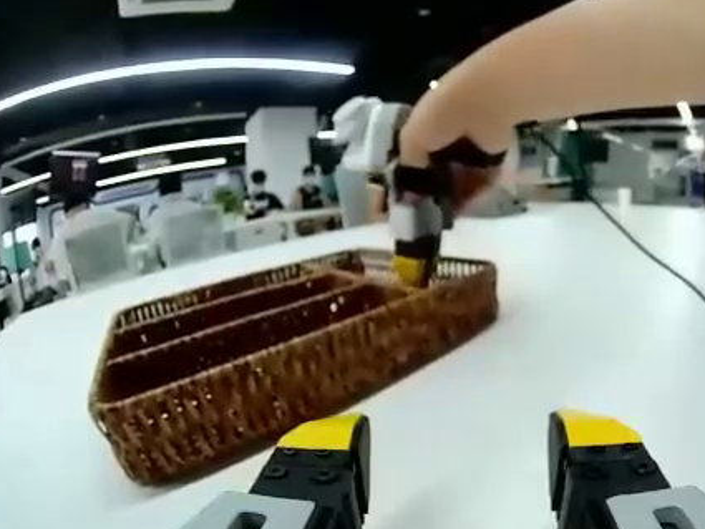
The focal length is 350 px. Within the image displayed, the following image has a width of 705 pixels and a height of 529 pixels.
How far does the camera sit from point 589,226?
751 mm

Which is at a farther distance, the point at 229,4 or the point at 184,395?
the point at 229,4

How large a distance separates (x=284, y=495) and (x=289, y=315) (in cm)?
21.7

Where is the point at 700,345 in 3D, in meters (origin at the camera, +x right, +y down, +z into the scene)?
(0.254, 0.063, 0.160)

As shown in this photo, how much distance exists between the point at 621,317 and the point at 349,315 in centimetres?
24.9

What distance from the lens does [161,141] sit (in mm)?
4057

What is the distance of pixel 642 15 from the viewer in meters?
0.104

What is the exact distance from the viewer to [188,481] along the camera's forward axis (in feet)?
0.494

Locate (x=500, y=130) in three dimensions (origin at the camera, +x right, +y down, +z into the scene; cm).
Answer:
(11.0, -10.6, 24.2)

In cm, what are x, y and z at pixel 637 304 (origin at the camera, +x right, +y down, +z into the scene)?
(27.6, 4.0, 26.0)

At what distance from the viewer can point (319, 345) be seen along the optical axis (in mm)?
206

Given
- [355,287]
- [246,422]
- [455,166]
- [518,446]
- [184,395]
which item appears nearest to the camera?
[518,446]

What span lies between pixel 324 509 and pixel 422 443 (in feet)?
0.366

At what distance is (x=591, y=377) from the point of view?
17.8cm

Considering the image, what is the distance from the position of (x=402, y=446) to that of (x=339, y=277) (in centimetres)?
22.6

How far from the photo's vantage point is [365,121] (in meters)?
0.297

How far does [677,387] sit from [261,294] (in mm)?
363

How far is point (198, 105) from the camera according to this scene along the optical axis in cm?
382.6

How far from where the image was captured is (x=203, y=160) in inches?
175.99

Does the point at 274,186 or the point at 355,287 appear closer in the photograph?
the point at 355,287

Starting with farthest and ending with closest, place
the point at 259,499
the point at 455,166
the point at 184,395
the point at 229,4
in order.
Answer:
the point at 229,4
the point at 455,166
the point at 184,395
the point at 259,499

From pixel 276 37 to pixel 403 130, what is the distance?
10.726ft

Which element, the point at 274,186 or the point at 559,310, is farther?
the point at 274,186
